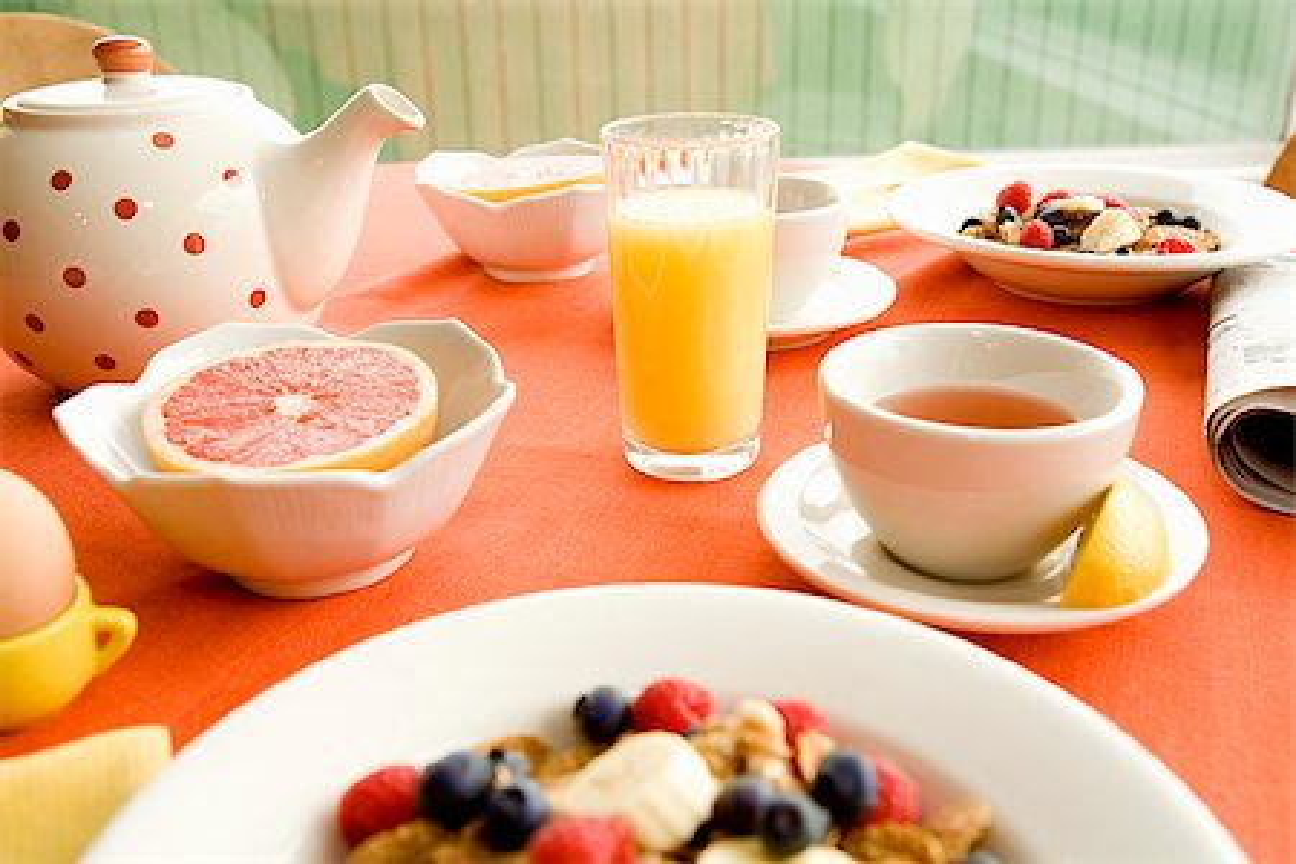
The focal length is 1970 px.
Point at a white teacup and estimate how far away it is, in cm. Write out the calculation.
Pixel: (974, 465)
Edges: (825, 433), (1130, 442)
Size in the image = √((1130 − 825)² + (442 − 433)²) = 305 px
Real size ≈ 9.9 cm
Depth = focal length × real size ÷ size in the image = 1970 × 9.9 ÷ 305 = 63.9 cm
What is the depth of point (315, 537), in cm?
62.4
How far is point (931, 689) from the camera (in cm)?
55.9
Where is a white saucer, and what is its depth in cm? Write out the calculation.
Pixel: (931, 600)
Edges: (764, 531), (1185, 583)
Size in the image = √((1185 − 764)² + (583 − 531)²) = 424 px
Real size ≈ 14.0 cm
Depth = focal length × real size ÷ size in the image = 1970 × 14.0 ÷ 424 = 65.0 cm
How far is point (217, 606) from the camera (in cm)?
65.2
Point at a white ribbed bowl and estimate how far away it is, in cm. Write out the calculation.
Pixel: (298, 505)
Edges: (108, 482), (488, 447)
Size in the image = √((488 − 108)² + (482 − 447)²) = 382 px
Real size ≈ 12.2 cm
Depth = focal length × real size ÷ size in the image = 1970 × 12.2 ÷ 382 = 62.9 cm
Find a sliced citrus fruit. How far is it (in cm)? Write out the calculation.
Pixel: (295, 410)
Edges: (145, 424), (436, 396)
Size in the image = √((436 − 145)² + (424 − 396)²) = 292 px
Real size ≈ 10.1 cm
Depth = focal length × real size ÷ size in the image = 1970 × 10.1 ÷ 292 = 68.1 cm
